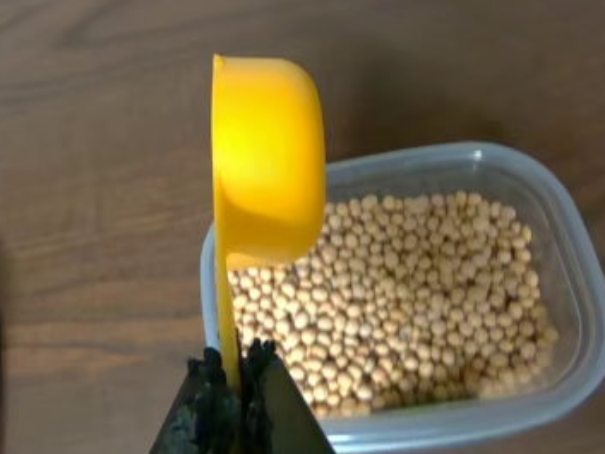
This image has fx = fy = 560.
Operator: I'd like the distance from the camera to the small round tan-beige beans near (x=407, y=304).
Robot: Roughly 26.4 cm.
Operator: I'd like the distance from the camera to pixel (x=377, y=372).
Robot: Roughly 24.6 cm.
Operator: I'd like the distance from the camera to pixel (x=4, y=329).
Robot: Roughly 32.8 cm.
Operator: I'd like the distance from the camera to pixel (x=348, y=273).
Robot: Roughly 26.2 cm.
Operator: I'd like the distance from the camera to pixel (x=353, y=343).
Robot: Roughly 25.1 cm.
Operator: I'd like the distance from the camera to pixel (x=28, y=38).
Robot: Roughly 40.1 cm.
